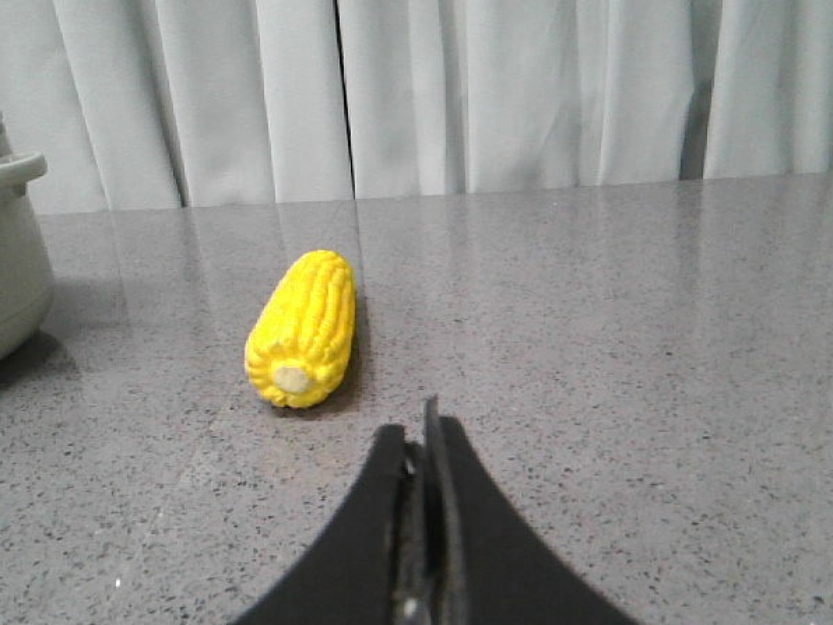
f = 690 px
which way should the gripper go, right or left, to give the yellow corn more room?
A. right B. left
A.
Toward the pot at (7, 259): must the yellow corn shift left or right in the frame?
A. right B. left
B.
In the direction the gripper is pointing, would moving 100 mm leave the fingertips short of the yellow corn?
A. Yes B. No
A.
